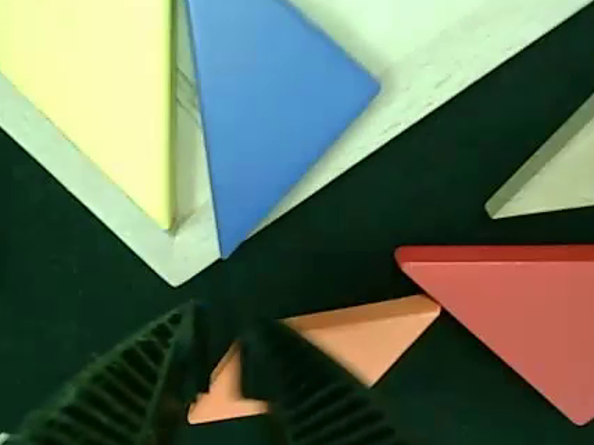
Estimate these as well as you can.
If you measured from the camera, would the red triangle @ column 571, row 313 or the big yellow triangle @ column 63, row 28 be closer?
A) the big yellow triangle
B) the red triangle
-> A) the big yellow triangle
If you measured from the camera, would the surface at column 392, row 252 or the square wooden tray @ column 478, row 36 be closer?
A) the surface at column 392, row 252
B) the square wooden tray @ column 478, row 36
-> B) the square wooden tray @ column 478, row 36
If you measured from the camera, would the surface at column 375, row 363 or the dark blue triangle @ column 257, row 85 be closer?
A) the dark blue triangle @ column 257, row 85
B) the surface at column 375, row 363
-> A) the dark blue triangle @ column 257, row 85
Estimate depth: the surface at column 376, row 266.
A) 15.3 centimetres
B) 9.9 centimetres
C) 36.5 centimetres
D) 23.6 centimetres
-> A) 15.3 centimetres
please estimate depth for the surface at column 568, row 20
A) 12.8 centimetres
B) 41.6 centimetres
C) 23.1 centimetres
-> A) 12.8 centimetres
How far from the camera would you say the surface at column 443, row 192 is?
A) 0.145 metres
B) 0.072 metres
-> A) 0.145 metres
